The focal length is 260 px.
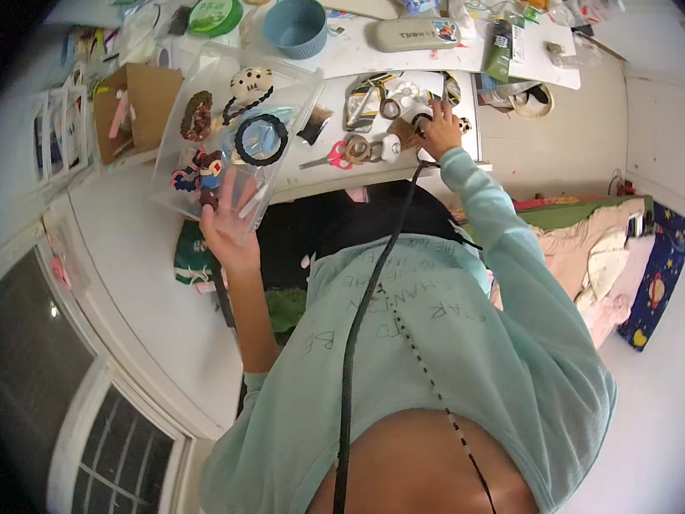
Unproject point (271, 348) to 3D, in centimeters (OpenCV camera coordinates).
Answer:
(-10.8, 13.5, 36.6)

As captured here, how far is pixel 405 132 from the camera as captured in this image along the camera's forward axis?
0.492 metres

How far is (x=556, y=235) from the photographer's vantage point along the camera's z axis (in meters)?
0.826

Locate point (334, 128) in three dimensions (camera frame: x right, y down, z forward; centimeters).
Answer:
(-2.1, -26.4, 49.6)

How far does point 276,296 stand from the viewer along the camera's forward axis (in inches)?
34.10

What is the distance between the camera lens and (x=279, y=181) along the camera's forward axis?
54.9cm

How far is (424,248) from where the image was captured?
394 millimetres

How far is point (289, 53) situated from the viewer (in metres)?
0.358

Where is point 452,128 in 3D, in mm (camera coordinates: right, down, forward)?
(192, -235, 402)

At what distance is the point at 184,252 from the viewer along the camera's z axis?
0.902 metres

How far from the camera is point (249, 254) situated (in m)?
0.330

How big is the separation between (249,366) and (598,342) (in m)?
1.985

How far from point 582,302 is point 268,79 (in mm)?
1670

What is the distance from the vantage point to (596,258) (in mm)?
849
